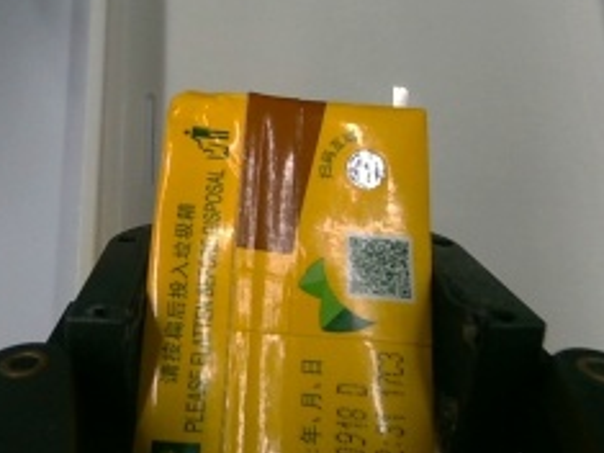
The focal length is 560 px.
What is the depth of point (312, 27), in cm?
20.9
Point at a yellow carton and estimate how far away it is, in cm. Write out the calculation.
Pixel: (281, 449)
Edges: (150, 314), (430, 314)
Size in the image = 430 - 150 = 280 px
Real size ≈ 4.1 cm
Depth = focal length × real size / size in the image = 560 × 4.1 / 280 = 8.2 cm
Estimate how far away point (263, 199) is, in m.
0.086
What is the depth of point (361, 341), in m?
0.079
